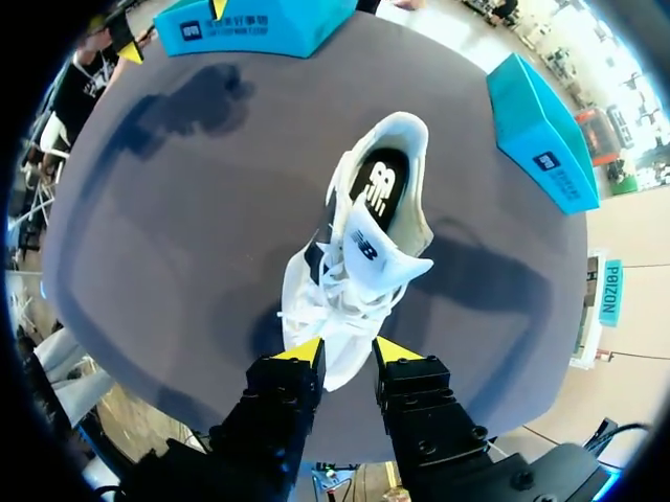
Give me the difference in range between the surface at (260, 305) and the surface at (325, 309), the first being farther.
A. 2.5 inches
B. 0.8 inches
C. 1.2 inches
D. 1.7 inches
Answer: A
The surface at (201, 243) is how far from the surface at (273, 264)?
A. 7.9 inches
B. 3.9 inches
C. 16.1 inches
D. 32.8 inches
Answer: B
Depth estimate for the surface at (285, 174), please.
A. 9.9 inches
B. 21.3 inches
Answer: A
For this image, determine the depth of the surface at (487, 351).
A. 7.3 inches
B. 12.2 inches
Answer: B
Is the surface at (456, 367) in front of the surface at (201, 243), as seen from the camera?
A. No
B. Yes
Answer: A
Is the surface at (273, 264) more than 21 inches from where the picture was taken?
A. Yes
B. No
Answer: B
